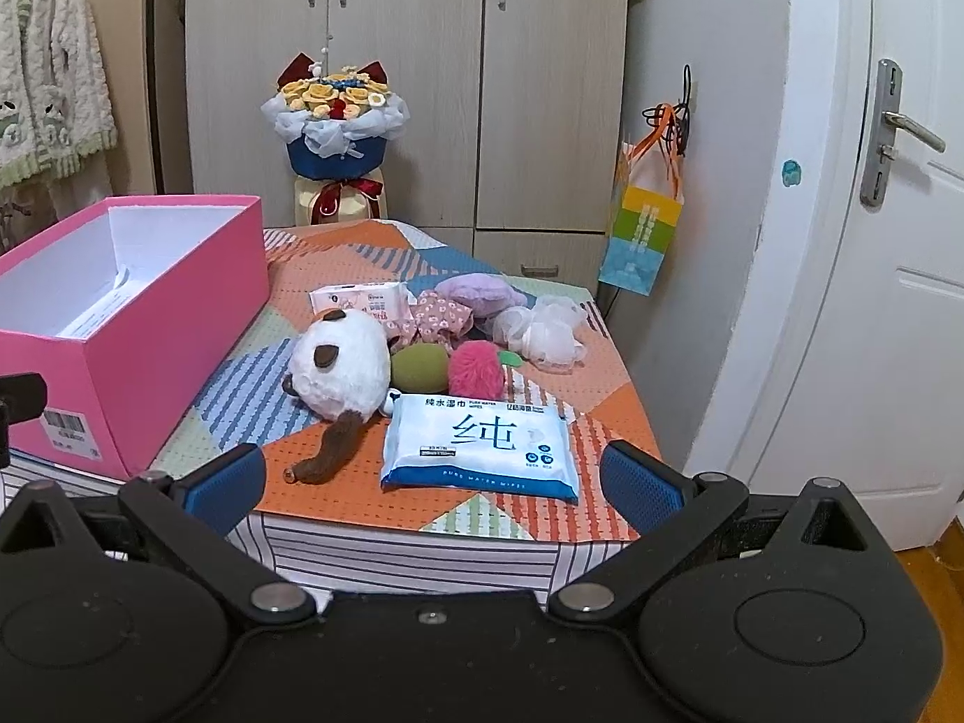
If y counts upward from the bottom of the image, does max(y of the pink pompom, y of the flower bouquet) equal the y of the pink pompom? no
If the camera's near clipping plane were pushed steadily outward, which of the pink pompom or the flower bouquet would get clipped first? the pink pompom
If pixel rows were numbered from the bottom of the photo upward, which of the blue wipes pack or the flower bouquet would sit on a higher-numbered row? the flower bouquet
